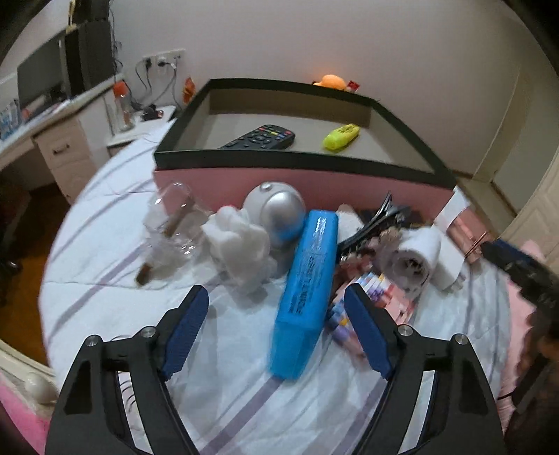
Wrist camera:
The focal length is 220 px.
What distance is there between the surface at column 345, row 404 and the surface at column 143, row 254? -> roughly 16.4 cm
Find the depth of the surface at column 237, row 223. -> roughly 10.9 cm
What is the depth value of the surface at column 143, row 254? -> roughly 13.5 cm
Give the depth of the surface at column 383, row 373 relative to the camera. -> roughly 5.9 cm
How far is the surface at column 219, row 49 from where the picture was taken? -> roughly 81.1 cm
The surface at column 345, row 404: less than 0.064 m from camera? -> no
